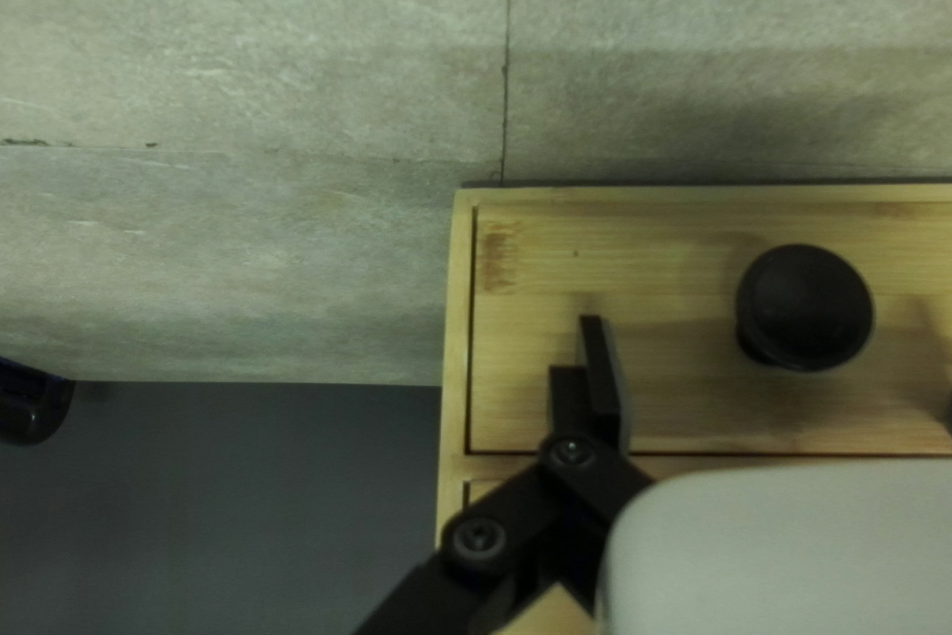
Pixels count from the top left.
the round black knob how wide
[m]

0.032 meters

What depth does the camera see the round black knob at in m?

0.154 meters

